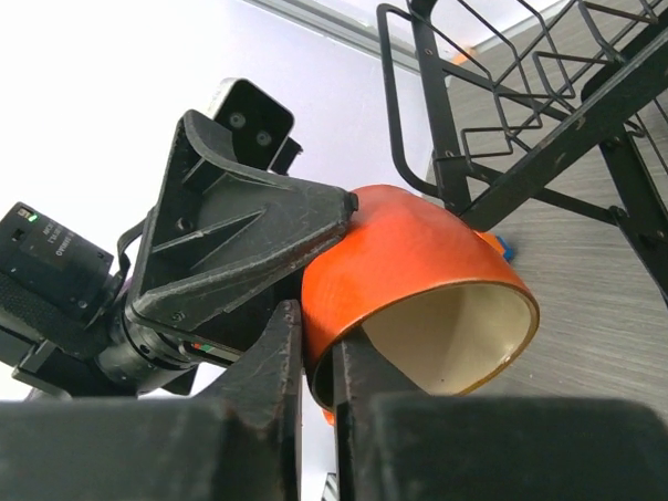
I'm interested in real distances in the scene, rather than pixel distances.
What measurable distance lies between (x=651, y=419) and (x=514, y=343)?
11.3cm

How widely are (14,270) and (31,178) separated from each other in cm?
51.1

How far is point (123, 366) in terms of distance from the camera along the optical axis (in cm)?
24.5

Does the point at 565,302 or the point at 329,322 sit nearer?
the point at 329,322

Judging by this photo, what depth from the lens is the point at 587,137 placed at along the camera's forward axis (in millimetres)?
181

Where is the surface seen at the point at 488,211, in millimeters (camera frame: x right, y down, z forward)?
(70, -18, 219)

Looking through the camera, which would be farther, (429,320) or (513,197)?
(513,197)

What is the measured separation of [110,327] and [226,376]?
0.183 meters

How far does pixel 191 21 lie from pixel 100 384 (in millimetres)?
609

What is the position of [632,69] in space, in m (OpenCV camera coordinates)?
(0.098, -0.060, 0.158)

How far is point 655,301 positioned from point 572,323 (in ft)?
0.262

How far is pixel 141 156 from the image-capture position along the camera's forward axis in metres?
0.687

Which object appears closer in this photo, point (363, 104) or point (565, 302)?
point (565, 302)

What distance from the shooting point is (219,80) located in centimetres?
71.9

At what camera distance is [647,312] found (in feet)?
1.262

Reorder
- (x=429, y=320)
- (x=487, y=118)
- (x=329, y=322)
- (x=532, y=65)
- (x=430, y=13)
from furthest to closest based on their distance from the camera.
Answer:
(x=487, y=118), (x=532, y=65), (x=430, y=13), (x=429, y=320), (x=329, y=322)

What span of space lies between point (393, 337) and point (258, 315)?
60 millimetres

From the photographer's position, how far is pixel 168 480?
3.3 centimetres

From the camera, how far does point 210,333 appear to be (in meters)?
0.175

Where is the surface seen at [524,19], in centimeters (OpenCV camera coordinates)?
(25.2, -30.5, 63.4)

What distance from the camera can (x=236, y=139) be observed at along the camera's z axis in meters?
0.261

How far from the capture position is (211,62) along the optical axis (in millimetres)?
714

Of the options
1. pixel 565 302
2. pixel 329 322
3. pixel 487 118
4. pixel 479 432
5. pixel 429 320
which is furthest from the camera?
pixel 487 118
